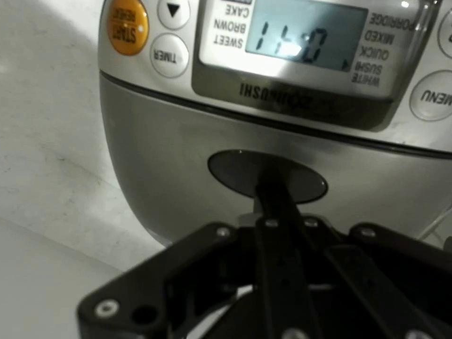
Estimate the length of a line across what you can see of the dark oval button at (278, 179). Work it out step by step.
True span ≈ 6.0 cm
Endpoints: (207, 166), (327, 188)
Span in the image = sqrt((327 - 207)^2 + (188 - 166)^2) = 122 px
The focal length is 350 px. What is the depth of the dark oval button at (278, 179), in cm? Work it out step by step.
Distance = focal length * true span / span in the image = 350 * 6.0 / 122 = 17.2 cm
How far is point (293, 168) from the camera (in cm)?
16.4
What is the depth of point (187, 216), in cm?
21.1
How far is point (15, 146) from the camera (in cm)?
64.8
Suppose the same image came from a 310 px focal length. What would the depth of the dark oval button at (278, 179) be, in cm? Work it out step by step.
Distance = focal length * true span / span in the image = 310 * 6.0 / 122 = 15.2 cm
